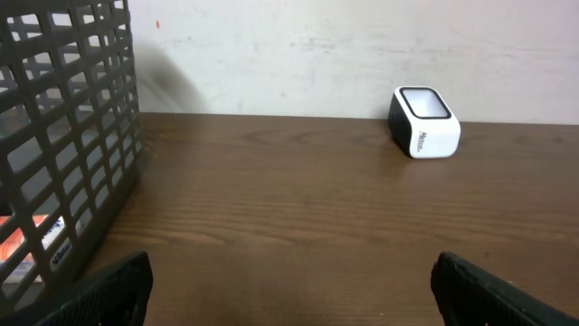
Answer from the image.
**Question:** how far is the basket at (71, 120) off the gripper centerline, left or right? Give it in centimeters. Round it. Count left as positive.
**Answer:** 17

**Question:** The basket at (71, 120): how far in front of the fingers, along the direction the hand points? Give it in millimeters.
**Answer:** 141

